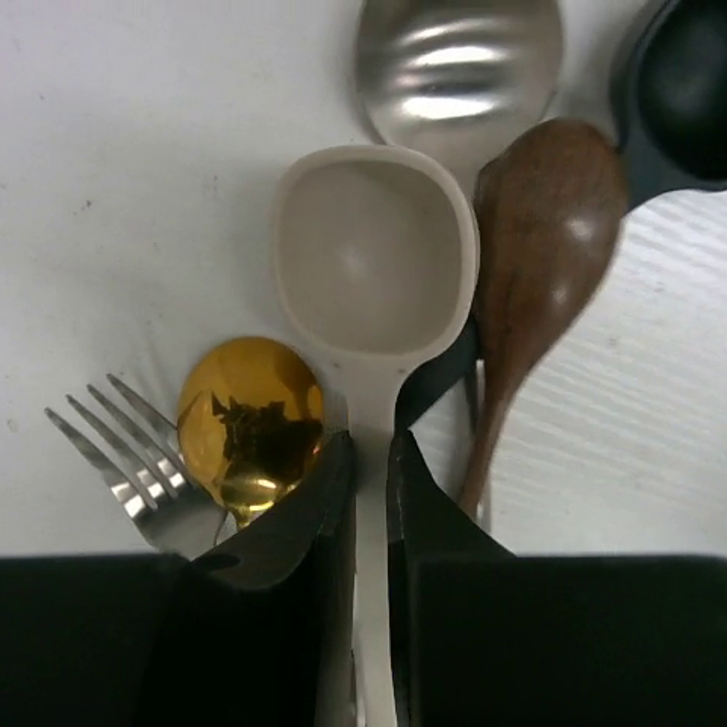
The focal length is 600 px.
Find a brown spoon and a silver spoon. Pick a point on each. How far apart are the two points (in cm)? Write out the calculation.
Brown spoon: pixel (547, 227), depth ≈ 13.1 cm
Silver spoon: pixel (459, 62), depth ≈ 13.0 cm
Gap in the image plane ≈ 4.1 cm
Depth gap = 13.1 − 13.0 = 0.1 cm
Straight-line distance = √(gap in the image plane² + depth gap²) = √(4.1² + 0.1²) = 4.1 cm
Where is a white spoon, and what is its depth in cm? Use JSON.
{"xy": [373, 250], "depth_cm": 14.9}
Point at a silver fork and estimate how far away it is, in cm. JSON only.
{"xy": [131, 456], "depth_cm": 17.1}
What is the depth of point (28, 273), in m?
0.161
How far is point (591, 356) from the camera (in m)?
0.168
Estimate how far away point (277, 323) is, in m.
0.164
